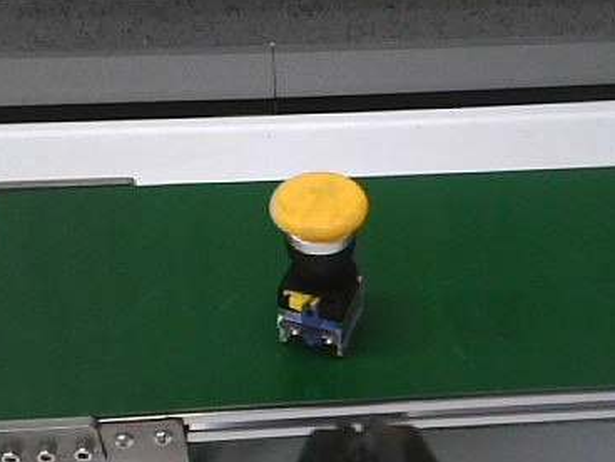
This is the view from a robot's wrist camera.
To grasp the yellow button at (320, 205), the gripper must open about 38mm.
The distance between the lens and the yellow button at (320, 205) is 318mm.
